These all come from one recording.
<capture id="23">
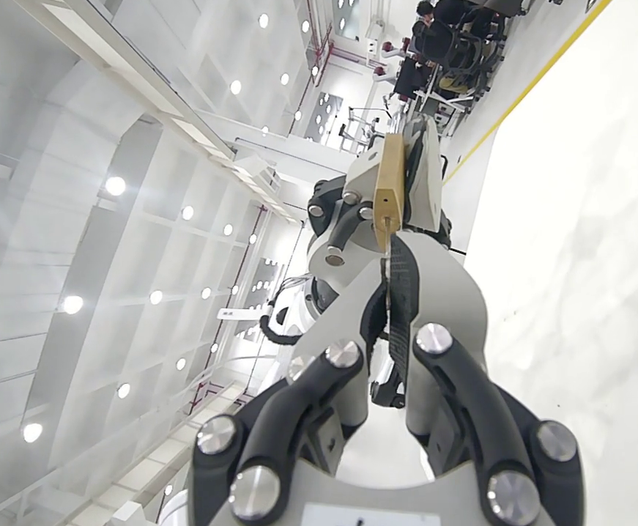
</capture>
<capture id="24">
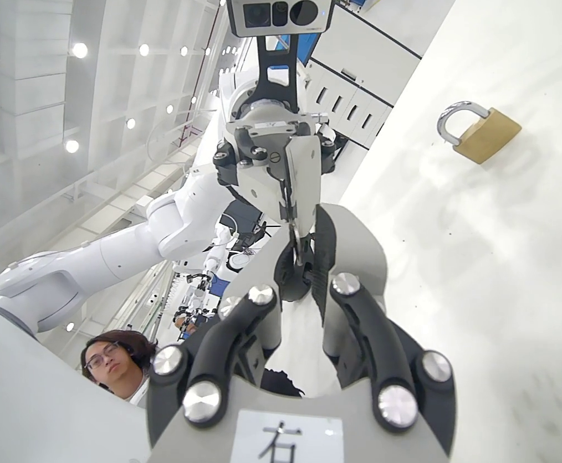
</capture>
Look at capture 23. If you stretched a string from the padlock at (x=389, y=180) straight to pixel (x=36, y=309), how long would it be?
Approximately 4.17m
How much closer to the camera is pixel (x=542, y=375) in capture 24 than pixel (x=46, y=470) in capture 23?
3.79m
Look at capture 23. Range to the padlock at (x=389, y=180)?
Approximately 0.14m
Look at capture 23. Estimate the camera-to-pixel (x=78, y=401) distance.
Approximately 4.13m
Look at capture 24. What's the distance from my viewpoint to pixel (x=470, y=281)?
Approximately 0.20m
